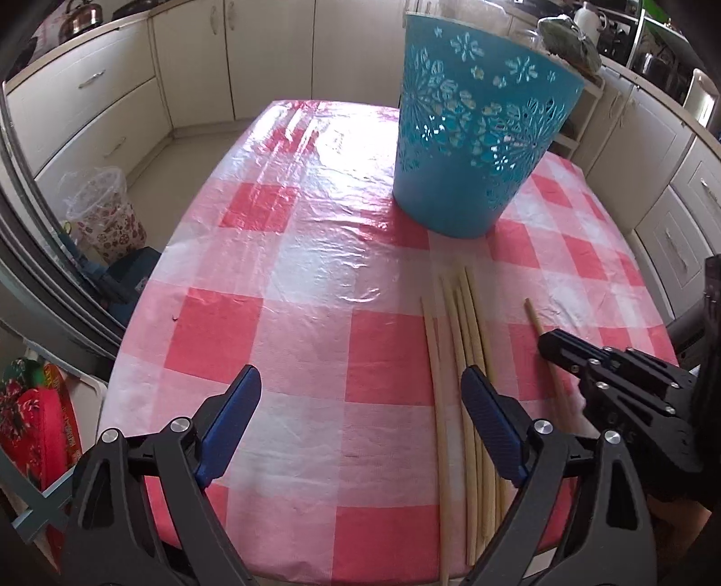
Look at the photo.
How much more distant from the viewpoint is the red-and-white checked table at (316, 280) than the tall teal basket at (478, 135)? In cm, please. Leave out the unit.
4.6
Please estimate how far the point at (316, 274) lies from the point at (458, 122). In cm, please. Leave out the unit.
13.2
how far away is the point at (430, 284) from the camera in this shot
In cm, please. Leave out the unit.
18.9
